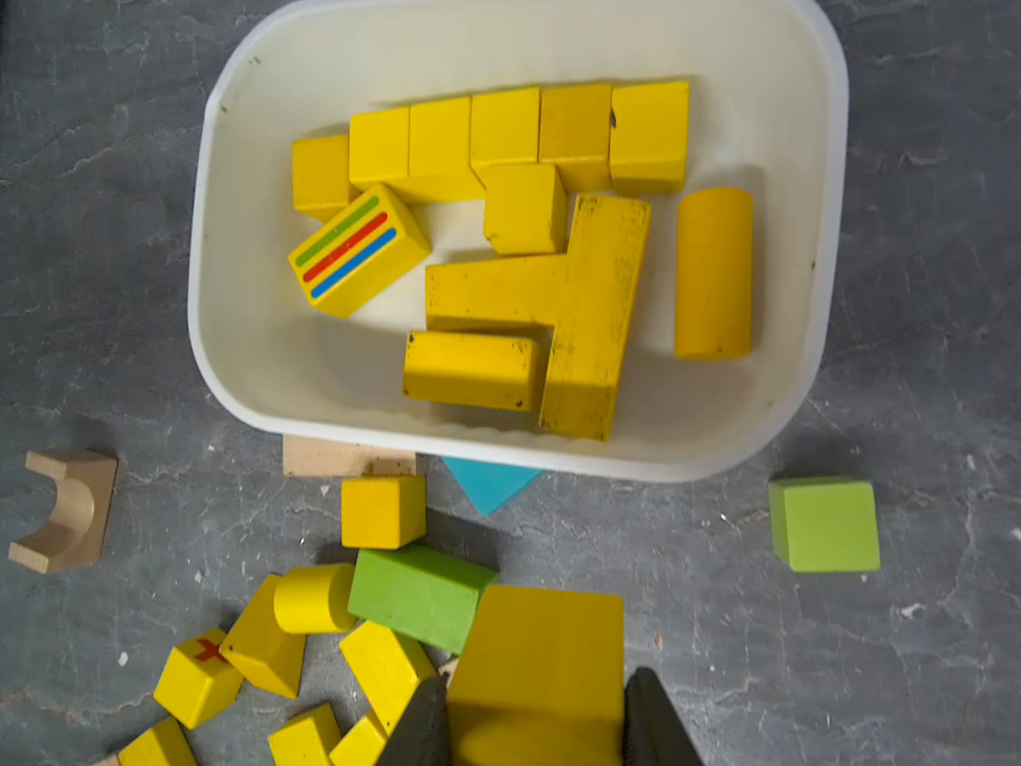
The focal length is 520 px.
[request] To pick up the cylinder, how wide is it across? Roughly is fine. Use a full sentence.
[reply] To fit around the cylinder, the fingers should spread 0.03 m.
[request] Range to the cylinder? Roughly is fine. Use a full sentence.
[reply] From the viewpoint of this photo, the cylinder is 0.21 m away.
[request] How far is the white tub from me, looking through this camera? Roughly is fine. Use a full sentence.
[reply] Along the camera's viewing axis, the white tub is 0.19 m out.
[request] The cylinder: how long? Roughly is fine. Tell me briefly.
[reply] The length of the cylinder is about 0.06 m.
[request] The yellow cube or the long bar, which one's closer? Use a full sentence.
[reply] Between the long bar and the yellow cube, the one that comes first in depth is the long bar.
